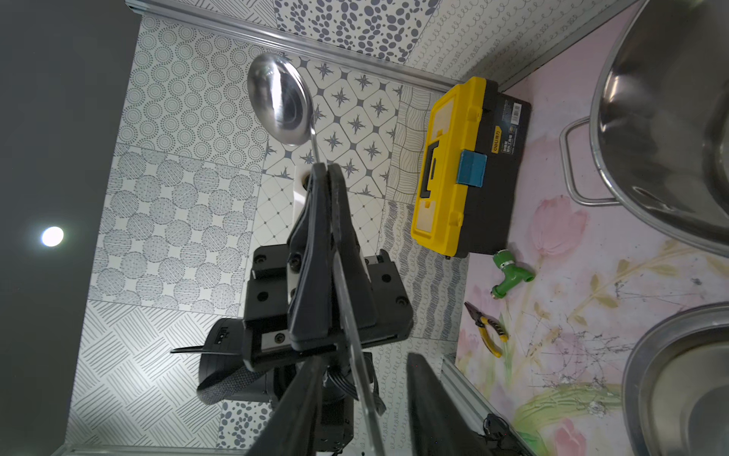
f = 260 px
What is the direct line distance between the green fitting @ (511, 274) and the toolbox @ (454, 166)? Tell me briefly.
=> Just about 24 cm.
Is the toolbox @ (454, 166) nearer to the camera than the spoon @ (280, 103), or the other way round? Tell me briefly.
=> The closer one is the spoon.
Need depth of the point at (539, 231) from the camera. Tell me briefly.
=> Depth: 50 cm.
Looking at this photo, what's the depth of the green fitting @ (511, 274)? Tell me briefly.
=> I'd say 53 cm.
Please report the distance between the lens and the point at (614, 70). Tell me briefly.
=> The camera is 25 cm from the point at (614, 70).
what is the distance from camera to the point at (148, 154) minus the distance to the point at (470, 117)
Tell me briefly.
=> About 9 cm.
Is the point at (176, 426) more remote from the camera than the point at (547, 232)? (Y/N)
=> Y.
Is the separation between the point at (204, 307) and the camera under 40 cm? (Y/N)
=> N.
